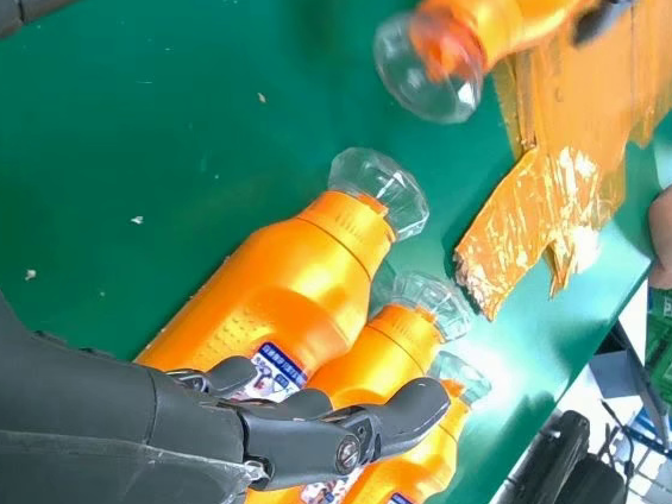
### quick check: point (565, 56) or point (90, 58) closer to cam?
point (90, 58)

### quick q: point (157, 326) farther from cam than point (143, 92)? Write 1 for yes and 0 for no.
1

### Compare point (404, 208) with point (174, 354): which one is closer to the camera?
point (174, 354)

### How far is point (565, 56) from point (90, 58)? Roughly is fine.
around 39 centimetres

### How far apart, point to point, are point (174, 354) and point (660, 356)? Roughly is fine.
around 310 centimetres

